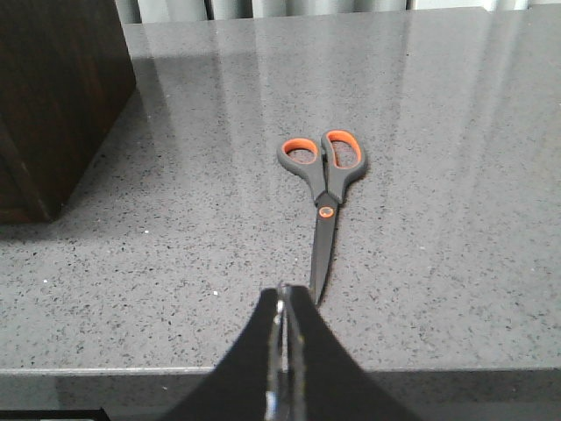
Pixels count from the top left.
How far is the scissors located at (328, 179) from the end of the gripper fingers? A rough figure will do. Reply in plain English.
Straight-line range from the fingertips to the scissors located at (328, 179): 242 millimeters.
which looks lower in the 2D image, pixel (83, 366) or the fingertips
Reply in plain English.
In the 2D image, pixel (83, 366) appears lower than the fingertips.
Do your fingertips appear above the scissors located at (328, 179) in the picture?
No.
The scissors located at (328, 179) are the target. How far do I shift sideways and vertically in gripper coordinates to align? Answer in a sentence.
It's 39 millimeters right and 35 millimeters down in the gripper's frame.
